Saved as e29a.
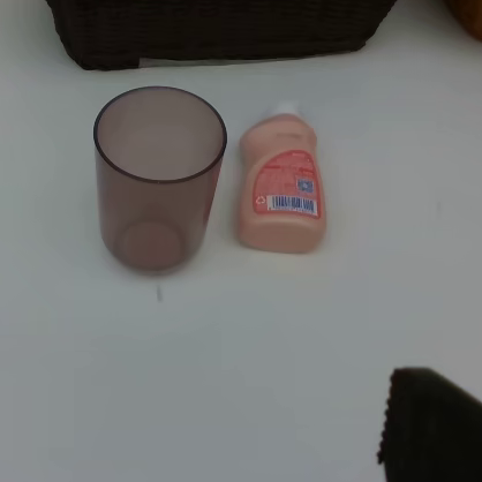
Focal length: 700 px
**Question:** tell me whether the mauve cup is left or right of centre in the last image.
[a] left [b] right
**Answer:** a

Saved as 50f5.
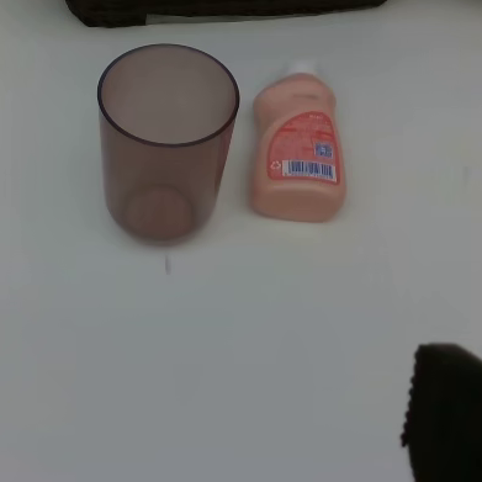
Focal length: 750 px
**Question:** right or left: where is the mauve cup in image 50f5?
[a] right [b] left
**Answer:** b

